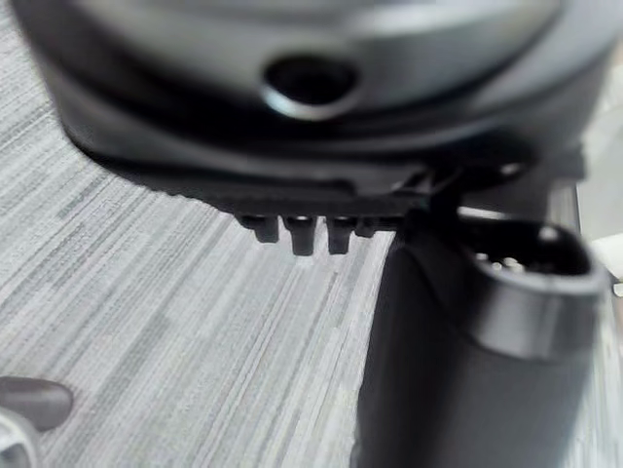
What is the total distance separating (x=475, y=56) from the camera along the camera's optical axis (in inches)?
1.58

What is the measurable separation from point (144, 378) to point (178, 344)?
73 millimetres

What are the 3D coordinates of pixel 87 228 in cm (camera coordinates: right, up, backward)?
(-43.0, 4.4, -52.6)

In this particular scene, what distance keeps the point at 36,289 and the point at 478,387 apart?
0.662 meters

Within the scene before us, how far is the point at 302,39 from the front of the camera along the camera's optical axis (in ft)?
0.121

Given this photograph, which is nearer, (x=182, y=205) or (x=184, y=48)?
(x=184, y=48)

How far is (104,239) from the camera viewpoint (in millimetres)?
535

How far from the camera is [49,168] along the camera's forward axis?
20.36 inches

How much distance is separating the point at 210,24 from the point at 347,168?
2.6cm

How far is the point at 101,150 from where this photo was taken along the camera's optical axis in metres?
0.047

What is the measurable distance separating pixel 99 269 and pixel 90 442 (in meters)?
0.280

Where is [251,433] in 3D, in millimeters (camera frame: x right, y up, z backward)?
(-142, -348, -567)

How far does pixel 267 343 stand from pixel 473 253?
62.3 cm

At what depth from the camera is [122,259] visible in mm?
540

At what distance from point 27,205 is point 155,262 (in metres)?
0.220

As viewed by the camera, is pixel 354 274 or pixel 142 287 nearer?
pixel 142 287

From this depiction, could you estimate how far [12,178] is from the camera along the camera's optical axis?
1.608 ft

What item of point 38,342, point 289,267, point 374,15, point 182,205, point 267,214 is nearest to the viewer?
point 374,15

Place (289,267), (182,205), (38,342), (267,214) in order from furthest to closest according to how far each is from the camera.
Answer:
1. (289,267)
2. (182,205)
3. (38,342)
4. (267,214)

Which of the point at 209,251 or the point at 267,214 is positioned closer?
the point at 267,214

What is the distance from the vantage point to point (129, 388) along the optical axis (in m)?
0.503

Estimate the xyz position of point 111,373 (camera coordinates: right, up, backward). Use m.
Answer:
(-0.363, -0.205, -0.497)

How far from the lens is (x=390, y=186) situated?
5.2cm
